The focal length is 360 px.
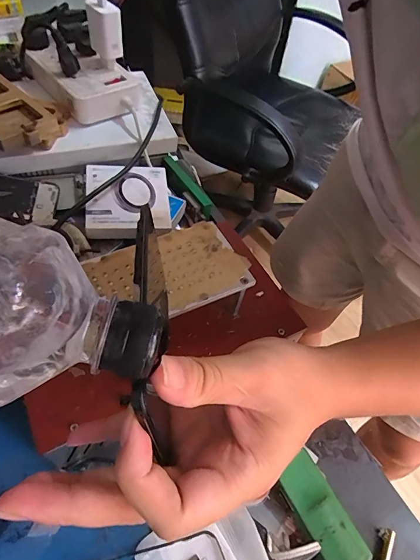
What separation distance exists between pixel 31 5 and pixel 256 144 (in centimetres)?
76.7

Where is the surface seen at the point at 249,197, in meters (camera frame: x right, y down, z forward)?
(0.174, -0.362, 1.624)

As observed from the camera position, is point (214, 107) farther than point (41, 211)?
Yes

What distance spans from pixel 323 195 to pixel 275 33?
955 mm

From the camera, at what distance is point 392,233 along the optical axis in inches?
19.71

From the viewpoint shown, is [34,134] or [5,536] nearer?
[5,536]

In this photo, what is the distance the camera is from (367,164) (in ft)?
1.753

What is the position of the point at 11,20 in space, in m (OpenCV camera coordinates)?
(-0.317, -0.413, 0.588)

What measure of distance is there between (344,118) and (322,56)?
49.1 centimetres

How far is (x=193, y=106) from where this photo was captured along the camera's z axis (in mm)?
1157

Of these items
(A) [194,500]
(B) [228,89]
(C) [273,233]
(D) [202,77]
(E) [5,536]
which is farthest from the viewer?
(C) [273,233]

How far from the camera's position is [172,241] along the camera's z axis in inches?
13.13

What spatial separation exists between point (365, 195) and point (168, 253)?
347 millimetres

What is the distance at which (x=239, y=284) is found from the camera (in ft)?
1.038

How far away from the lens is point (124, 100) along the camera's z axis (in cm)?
51.8

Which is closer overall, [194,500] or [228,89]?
[194,500]

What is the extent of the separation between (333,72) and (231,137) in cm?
62.9

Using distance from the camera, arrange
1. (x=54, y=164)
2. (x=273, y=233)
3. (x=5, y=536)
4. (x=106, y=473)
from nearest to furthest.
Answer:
(x=106, y=473) < (x=5, y=536) < (x=54, y=164) < (x=273, y=233)

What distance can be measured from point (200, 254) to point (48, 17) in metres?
0.477

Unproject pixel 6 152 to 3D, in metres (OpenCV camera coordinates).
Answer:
(-0.252, -0.158, 0.450)

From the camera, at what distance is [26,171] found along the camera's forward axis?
1.606ft

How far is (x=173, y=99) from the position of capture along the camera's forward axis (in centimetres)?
184.8

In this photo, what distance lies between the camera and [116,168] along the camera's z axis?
0.486 m
